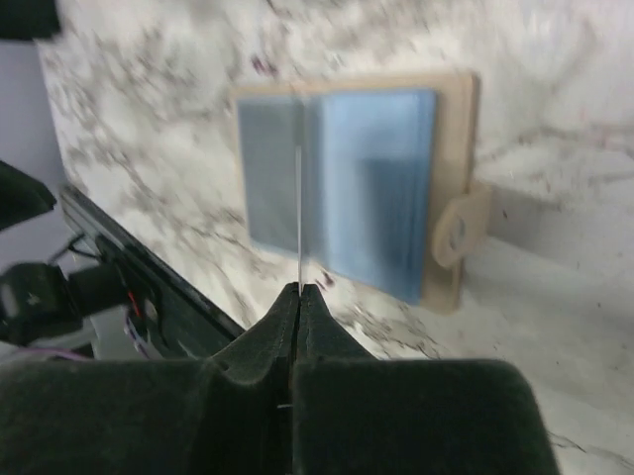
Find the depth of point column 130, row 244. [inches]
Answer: approx. 19.4 in
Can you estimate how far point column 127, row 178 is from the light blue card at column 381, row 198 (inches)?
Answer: approx. 14.0 in
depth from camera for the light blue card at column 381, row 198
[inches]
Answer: approx. 7.1 in
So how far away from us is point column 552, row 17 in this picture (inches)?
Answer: approx. 4.9 in
